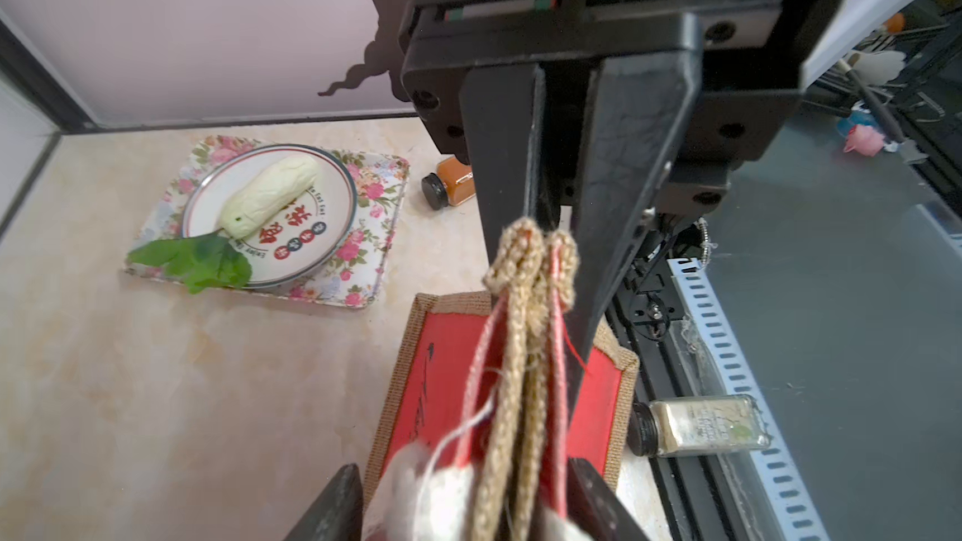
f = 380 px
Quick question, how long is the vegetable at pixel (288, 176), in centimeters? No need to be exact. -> It's 13 centimetres long.
